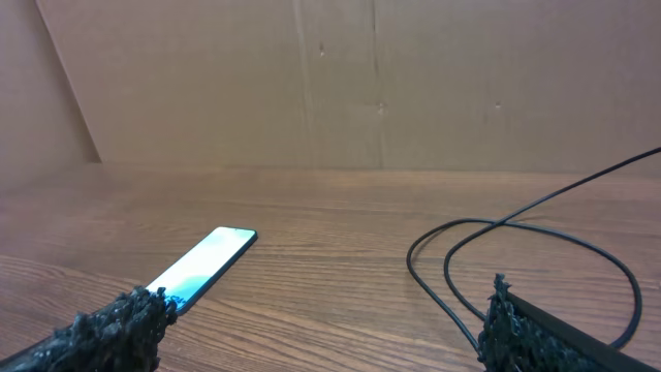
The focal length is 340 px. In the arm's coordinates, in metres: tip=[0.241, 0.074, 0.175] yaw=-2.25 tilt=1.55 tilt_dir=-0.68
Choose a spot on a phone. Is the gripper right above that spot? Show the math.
Phone: at (191, 275)
Where the gripper would land: below the picture
Offset right in the picture: about -0.193 m
Offset up in the picture: about 0.252 m
Picture right, in the arm's axes = (cos(yaw), sin(yaw)) = (cos(-2.25), sin(-2.25)) = (-0.628, -0.778)
Picture up, in the arm's axes = (-sin(yaw), cos(yaw)) = (0.778, -0.628)
Move = offset right * picture right + offset up * picture up = -0.193 * (-0.628, -0.778) + 0.252 * (0.778, -0.628) = (0.317, -0.008) m
Goal = tip + move = (0.241, 0.074) + (0.317, -0.008) = (0.558, 0.066) m
Distance to move = sqrt(0.317^2 + (-0.008)^2) = 0.317 m
Lined up (within 0.02 m)? 0.317 >= 0.02, so no
